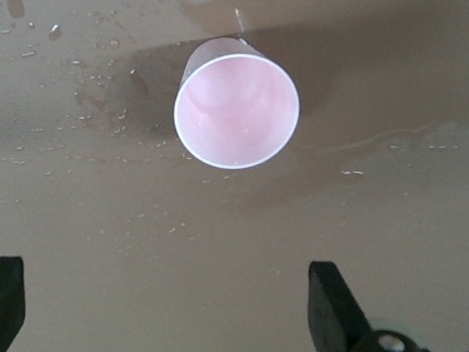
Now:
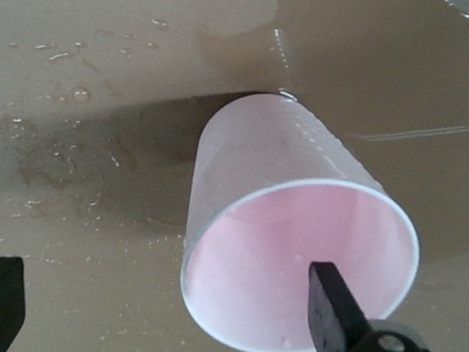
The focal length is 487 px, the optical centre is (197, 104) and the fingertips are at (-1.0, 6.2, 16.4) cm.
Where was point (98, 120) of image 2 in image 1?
[124, 60]
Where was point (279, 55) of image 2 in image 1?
[230, 14]
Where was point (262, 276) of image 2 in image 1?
[224, 139]
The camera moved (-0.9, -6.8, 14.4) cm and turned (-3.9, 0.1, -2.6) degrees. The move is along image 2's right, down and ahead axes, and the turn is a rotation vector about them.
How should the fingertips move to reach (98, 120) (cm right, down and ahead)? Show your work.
Same point in image 1: (124, 60)
Lens distortion: small
Corrected for the turn = (124, 60) rotated by (3.9, -0.1, 2.6) degrees = (125, 23)
Parallax in y = 23 - 120 = -97 px
Pixels from centre = 23 - 104 = -81 px
Depth = (focal length * move down - pixels from centre * move ahead) / parallax = (487 * (-6.8) - (-81) * 14.4) / (-97) = (-3311.6 - (-1166.4)) / (-97) = -2145.2 / (-97) = 22.1 cm
Right of the camera = (x - centre x) * depth / focal length = (98 - 197) * 22.1 / 487 = -4.5 cm
Down from the camera = (y - centre y) * depth / focal length = (120 - 104) * 22.1 / 487 = 0.7 cm
Offset = (right, down, depth) - fingertips = (-4.5, 0.7, 22.1) - (-1.0, 6.2, 16.4) = (-3.5, -5.5, 5.7) cm
Would closing now pinch that exact spot? no
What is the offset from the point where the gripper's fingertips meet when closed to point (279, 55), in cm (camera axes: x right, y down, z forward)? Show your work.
Same point in image 1: (230, 14)
Lens distortion: small
Corrected for the turn = (230, 14) rotated by (3.9, -0.1, 2.6) degrees = (235, -19)
Parallax in y = -19 - 55 = -74 px
Pixels from centre = -19 - 104 = -123 px
Depth = (focal length * move down - pixels from centre * move ahead) / parallax = (487 * (-6.8) - (-123) * 14.4) / (-74) = (-3311.6 - (-1771.2)) / (-74) = -1540.4 / (-74) = 20.8 cm
Right of the camera = (x - centre x) * depth / focal length = (279 - 197) * 20.8 / 487 = 3.5 cm
Down from the camera = (y - centre y) * depth / focal length = (55 - 104) * 20.8 / 487 = -2.1 cm
Offset = (right, down, depth) - fingertips = (3.5, -2.1, 20.8) - (-1.0, 6.2, 16.4) = (4.5, -8.3, 4.4) cm
Would closing now pinch that exact spot? no
